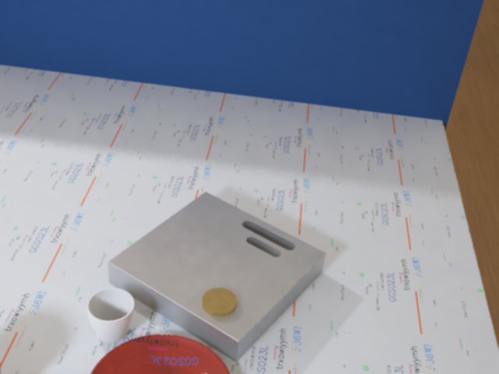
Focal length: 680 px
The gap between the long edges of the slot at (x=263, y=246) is 0.015 m.
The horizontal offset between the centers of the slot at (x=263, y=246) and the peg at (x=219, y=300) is 0.126 m.
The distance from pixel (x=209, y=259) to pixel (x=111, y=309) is 0.145 m.
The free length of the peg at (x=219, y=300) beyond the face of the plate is 0.007 m.
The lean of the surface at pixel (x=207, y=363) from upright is 68 degrees.
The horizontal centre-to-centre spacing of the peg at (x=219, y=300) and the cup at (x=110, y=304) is 0.132 m.
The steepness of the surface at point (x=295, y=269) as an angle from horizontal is 0 degrees.
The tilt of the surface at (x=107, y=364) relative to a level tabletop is 25 degrees.
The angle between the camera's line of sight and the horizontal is 36 degrees.
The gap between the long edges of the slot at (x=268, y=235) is 0.017 m.
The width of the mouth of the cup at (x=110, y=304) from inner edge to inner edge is 0.052 m.
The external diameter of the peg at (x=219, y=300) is 0.043 m.
